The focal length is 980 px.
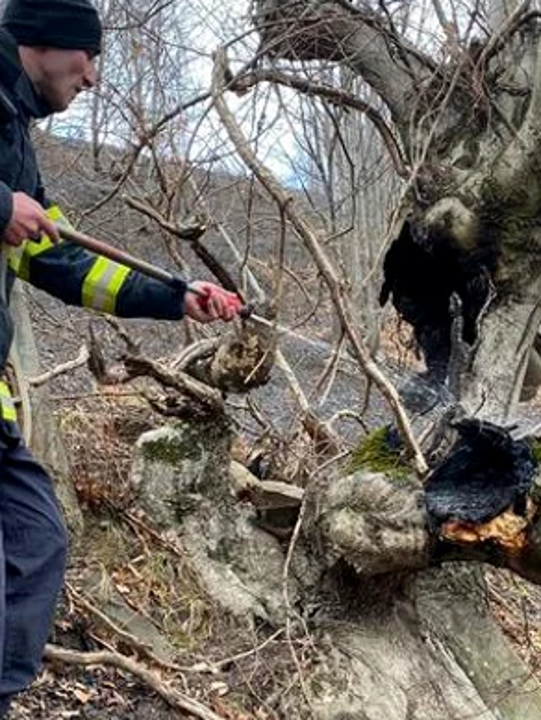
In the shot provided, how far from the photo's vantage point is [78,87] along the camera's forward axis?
2921 mm

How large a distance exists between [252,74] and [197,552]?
276cm

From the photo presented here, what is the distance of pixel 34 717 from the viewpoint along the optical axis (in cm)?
319

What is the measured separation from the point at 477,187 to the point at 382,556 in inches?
80.8

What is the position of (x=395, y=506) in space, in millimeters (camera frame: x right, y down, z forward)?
(507, 593, 3928)

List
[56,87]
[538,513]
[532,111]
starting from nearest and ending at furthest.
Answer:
[56,87] < [538,513] < [532,111]

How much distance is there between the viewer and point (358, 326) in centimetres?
453

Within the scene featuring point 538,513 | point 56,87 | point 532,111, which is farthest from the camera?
point 532,111

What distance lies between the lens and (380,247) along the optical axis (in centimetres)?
518

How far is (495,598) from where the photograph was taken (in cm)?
603

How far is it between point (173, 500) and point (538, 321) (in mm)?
2134

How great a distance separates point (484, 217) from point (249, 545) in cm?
202

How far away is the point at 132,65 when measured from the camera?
815 cm

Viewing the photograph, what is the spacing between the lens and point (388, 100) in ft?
18.7

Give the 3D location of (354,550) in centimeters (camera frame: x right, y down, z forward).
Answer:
(35, 79, 399)

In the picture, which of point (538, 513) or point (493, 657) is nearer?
point (538, 513)

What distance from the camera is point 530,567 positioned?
388cm

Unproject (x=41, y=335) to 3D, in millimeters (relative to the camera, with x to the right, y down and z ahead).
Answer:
(-2805, -270, 12442)

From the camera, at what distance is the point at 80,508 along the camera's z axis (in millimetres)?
4487

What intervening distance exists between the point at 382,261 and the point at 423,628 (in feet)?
6.24

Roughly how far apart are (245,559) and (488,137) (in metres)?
2.53

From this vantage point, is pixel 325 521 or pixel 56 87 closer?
pixel 56 87

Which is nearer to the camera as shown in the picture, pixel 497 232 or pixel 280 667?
pixel 280 667
